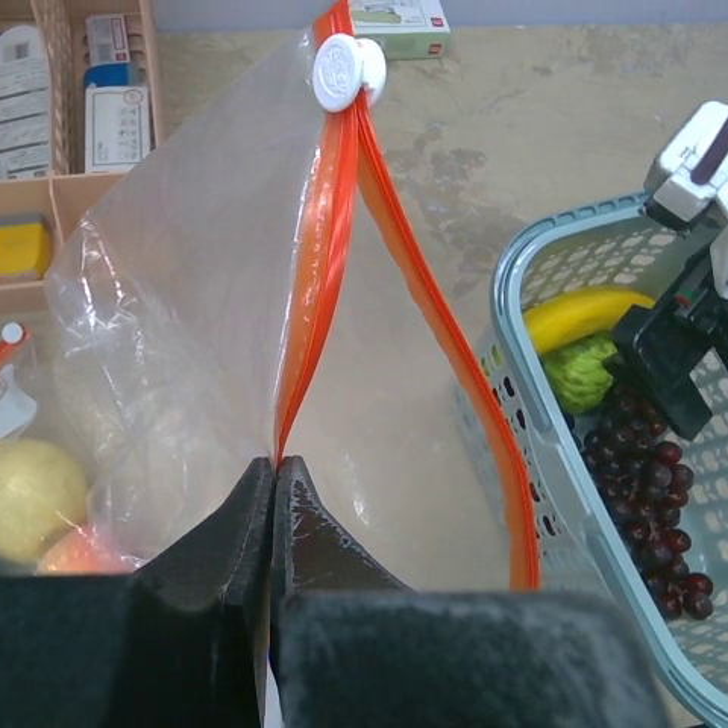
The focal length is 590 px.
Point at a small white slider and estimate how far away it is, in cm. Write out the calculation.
Location: (349, 64)
Edge pixels: (313, 72), (385, 72)
Size in pixels = 385 - 313 = 72 px
Actual size ≈ 1.6 cm
Depth = focal length * actual size / size in pixels = 590 * 1.6 / 72 = 13.1 cm
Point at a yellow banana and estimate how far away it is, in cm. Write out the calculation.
Location: (584, 311)
Edge pixels: (580, 290), (596, 332)
Size in pixels = sqrt((596 - 580)^2 + (332 - 290)^2) = 45 px
Actual size ≈ 3.3 cm
Depth = focal length * actual size / size in pixels = 590 * 3.3 / 45 = 43.3 cm
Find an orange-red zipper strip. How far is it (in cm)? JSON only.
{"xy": [2, 352], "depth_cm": 44.7}
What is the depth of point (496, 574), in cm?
44.9
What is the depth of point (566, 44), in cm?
66.9
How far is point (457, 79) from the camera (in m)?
0.630
